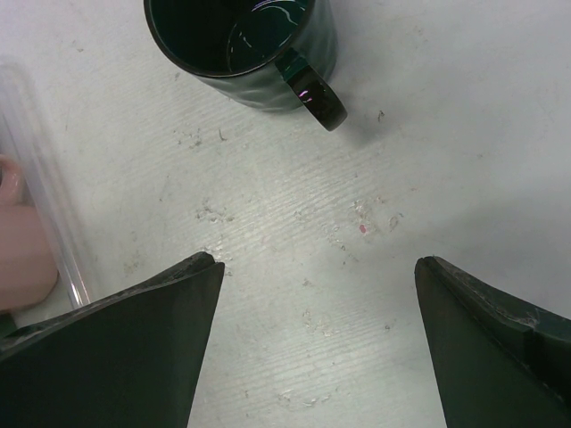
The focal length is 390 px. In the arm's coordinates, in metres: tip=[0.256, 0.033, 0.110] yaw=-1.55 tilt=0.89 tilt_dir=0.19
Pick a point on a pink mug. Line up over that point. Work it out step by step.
Pink mug: at (2, 263)
Where the gripper would land: (351, 240)
Offset right in the picture ~ -0.228 m
Offset up in the picture ~ -0.016 m
Picture right, in the arm's axes = (cos(yaw), sin(yaw)) = (cos(-1.55), sin(-1.55)) = (0.021, -1.000)
Picture up, in the arm's axes = (-sin(yaw), cos(yaw)) = (1.000, 0.021)
Move = offset right * picture right + offset up * picture up = -0.228 * (0.021, -1.000) + (-0.016) * (1.000, 0.021) = (-0.021, 0.228) m
Goal = tip + move = (0.256, 0.033) + (-0.021, 0.228) = (0.235, 0.261) m
Length of the move = sqrt((-0.021)**2 + 0.228**2) = 0.229 m
Lined up before the move (within 0.02 m)? 0.229 >= 0.02, so no
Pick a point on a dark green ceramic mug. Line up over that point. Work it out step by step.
Dark green ceramic mug: at (254, 46)
Where the gripper would land: (351, 240)
Offset right in the picture ~ -0.067 m
Offset up in the picture ~ 0.131 m
Picture right, in the arm's axes = (cos(yaw), sin(yaw)) = (cos(-1.55), sin(-1.55)) = (0.021, -1.000)
Picture up, in the arm's axes = (-sin(yaw), cos(yaw)) = (1.000, 0.021)
Move = offset right * picture right + offset up * picture up = -0.067 * (0.021, -1.000) + 0.131 * (1.000, 0.021) = (0.130, 0.070) m
Goal = tip + move = (0.256, 0.033) + (0.130, 0.070) = (0.386, 0.103) m
Length of the move = sqrt(0.130**2 + 0.070**2) = 0.148 m
Lined up before the move (within 0.02 m)? 0.148 >= 0.02, so no
